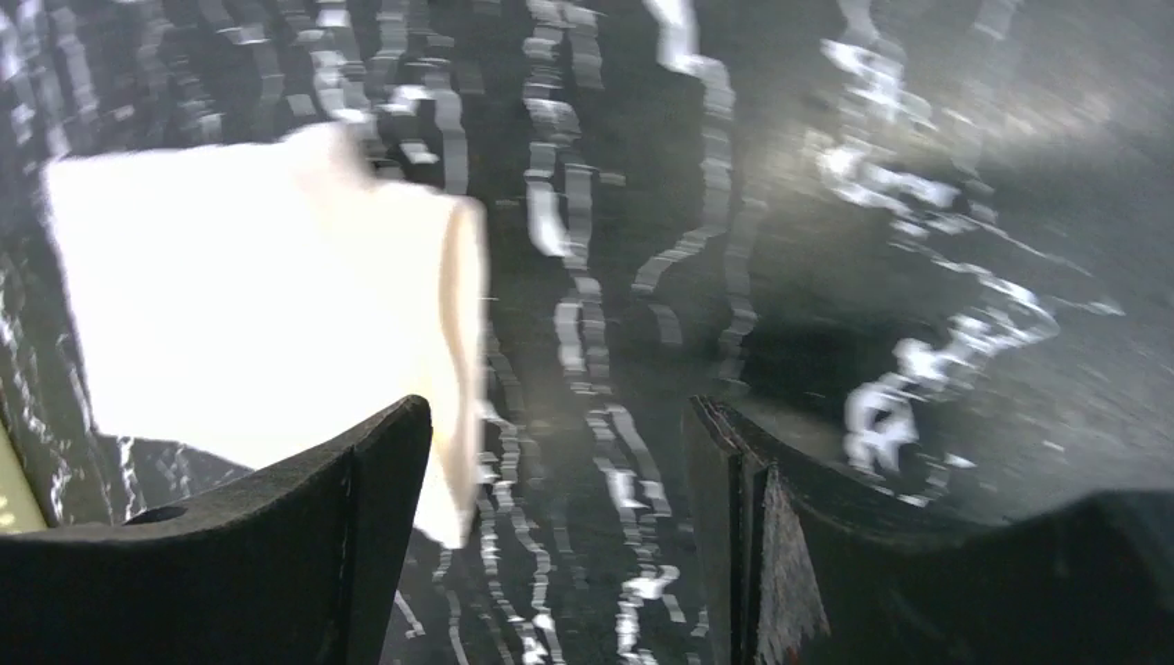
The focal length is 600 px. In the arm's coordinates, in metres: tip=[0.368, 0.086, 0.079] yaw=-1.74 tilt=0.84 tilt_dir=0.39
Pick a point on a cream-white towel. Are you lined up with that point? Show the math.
Cream-white towel: at (274, 276)
Going straight down, the gripper lands at: (656, 356)
Error right in the image ≈ -0.195 m
Error up in the image ≈ 0.019 m
Image right, in the arm's axes = (cos(yaw), sin(yaw)) = (cos(-1.74), sin(-1.74)) = (-0.168, -0.986)
Image up, in the arm's axes = (-sin(yaw), cos(yaw)) = (0.986, -0.168)
Move = error right × image right + error up × image up = -0.195 × (-0.168, -0.986) + 0.019 × (0.986, -0.168) = (0.051, 0.189) m
New position = tip + move = (0.368, 0.086) + (0.051, 0.189) = (0.419, 0.275) m
Distance to move = √(0.051² + 0.189²) = 0.196 m
Lined up (within 0.02 m)? 0.196 ≥ 0.02, so no
